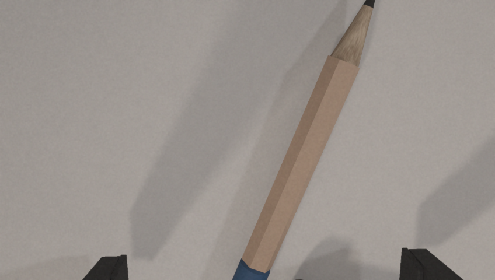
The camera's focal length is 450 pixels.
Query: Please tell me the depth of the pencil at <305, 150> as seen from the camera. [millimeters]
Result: 137
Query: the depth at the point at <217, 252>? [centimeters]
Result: 15.4
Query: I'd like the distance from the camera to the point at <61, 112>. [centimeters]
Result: 14.1
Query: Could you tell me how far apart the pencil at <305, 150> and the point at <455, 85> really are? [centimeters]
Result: 5.4
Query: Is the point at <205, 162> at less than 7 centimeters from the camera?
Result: no
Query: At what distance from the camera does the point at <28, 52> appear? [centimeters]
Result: 13.6
